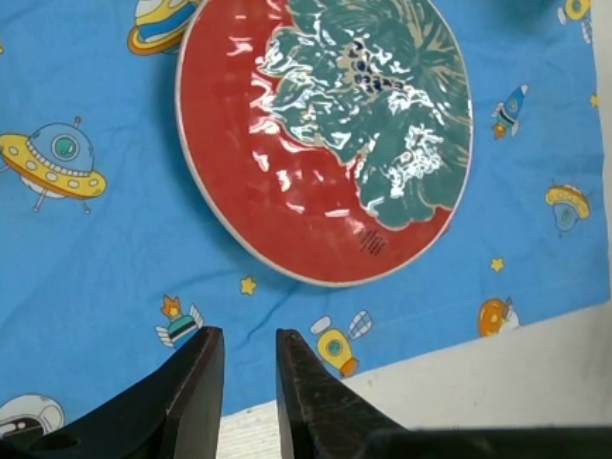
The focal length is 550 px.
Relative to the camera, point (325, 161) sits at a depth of 14.4 in.
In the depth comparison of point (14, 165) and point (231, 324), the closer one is point (14, 165).
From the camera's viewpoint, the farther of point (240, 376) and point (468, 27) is point (468, 27).
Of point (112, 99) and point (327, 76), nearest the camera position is point (112, 99).
